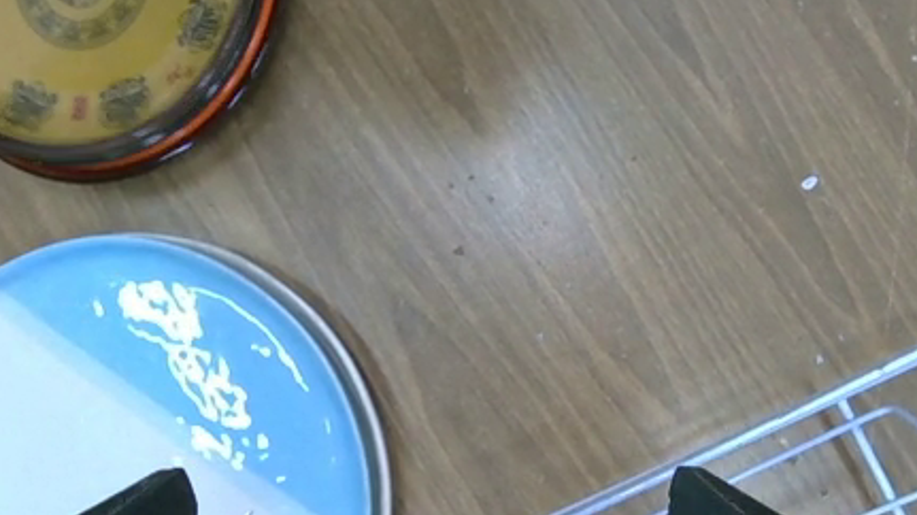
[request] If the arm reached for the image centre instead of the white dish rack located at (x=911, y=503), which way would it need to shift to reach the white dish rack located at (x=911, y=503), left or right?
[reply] right
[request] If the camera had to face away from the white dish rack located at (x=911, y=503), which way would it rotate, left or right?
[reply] left
